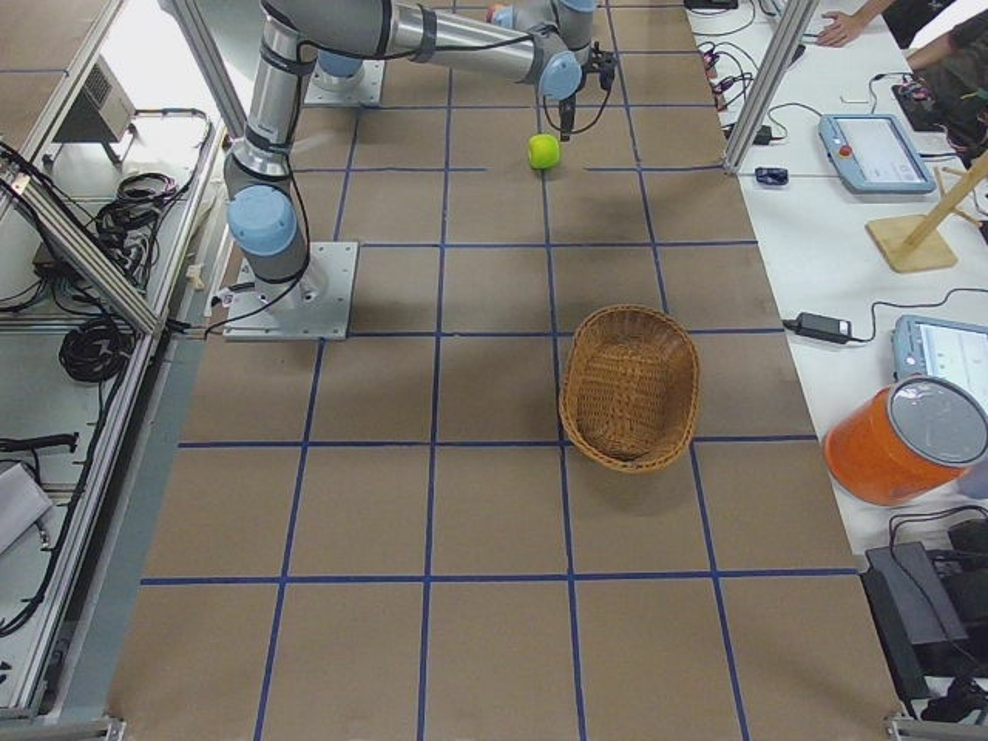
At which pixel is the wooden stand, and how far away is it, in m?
(906, 244), 1.373 m
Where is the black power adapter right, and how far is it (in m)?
(809, 324), 1.253 m
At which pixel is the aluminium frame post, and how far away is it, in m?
(792, 31), 1.099 m
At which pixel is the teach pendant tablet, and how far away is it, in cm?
(869, 153), 151.5 cm
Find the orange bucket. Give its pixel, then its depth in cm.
(906, 439), 91.9 cm
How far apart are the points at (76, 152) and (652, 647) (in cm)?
284.9
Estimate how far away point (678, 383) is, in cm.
107.4
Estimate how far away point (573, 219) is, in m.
1.337
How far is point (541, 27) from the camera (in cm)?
99.2
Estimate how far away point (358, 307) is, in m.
1.218
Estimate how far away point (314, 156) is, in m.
1.449
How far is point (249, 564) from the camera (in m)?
0.958
